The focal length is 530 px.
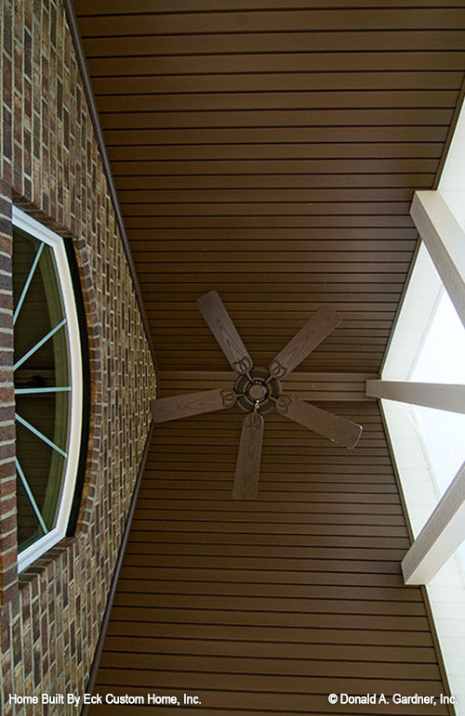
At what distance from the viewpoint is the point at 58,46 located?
2.71 meters

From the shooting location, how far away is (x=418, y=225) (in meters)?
3.42

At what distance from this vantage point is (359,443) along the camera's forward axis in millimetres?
4453

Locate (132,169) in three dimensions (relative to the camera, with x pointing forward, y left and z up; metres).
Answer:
(3.62, 0.69, 1.30)

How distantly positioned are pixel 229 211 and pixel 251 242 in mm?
310

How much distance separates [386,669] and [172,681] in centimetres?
147

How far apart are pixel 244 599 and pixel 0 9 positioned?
3.77 m

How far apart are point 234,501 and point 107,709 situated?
5.38ft

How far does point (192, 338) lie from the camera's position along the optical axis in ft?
15.0

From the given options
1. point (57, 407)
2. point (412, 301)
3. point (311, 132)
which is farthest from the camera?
point (412, 301)

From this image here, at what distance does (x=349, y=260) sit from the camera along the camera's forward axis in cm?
402

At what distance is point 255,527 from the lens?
417 cm

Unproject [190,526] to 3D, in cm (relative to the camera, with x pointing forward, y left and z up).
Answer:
(421, 34, -135)

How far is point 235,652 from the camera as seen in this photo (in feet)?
12.1

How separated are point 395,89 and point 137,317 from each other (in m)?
2.42

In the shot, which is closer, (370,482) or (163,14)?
(163,14)

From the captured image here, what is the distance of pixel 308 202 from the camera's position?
3.72 metres

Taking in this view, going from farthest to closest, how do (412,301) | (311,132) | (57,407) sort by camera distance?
(412,301)
(311,132)
(57,407)

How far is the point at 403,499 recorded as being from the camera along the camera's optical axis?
13.7 ft

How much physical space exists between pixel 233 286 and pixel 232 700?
9.81 ft

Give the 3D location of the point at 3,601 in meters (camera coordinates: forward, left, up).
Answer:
(2.12, 0.93, -0.98)
